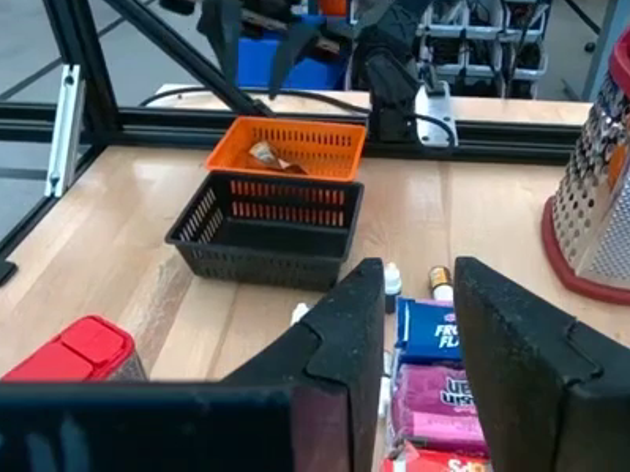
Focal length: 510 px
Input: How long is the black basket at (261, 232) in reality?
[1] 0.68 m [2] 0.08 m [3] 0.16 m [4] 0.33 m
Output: [3]
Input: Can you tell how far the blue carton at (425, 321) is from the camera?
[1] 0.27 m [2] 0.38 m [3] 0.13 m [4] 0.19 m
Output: [1]
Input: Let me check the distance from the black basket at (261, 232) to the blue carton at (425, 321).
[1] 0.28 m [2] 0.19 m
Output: [1]
